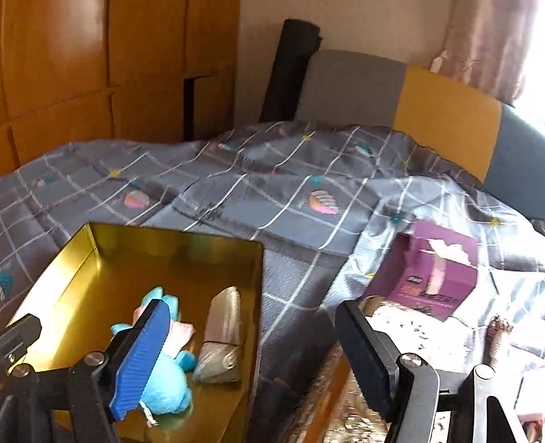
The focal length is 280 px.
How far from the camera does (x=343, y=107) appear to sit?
36.90 inches

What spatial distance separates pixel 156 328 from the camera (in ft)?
0.312

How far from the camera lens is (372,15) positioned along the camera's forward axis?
2.948 feet

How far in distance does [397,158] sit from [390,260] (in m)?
0.637

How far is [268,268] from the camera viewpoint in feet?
1.281

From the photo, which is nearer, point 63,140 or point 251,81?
point 63,140

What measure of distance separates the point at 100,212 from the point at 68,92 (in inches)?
21.53

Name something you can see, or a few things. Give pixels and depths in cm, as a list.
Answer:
- grey checked quilt [253, 193]: 53.0 cm
- purple tissue box [433, 274]: 23.6 cm
- toy [164, 391]: 18.1 cm
- cloth [222, 336]: 26.2 cm
- ornate gold lid [343, 431]: 13.2 cm
- padded headboard [433, 112]: 78.3 cm

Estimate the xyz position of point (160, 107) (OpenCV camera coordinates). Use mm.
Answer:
(-464, -485, 1023)

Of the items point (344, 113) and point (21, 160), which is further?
point (344, 113)

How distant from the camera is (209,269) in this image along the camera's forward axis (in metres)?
0.374

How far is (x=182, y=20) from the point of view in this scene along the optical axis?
0.894 metres

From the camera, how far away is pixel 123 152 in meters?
0.685

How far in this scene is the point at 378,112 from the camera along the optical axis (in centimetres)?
87.8

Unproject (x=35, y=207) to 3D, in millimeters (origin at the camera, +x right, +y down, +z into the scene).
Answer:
(-515, -35, 439)

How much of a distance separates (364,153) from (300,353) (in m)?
0.591

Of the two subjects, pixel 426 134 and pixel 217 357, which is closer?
pixel 217 357

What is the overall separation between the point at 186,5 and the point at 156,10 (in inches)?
6.78
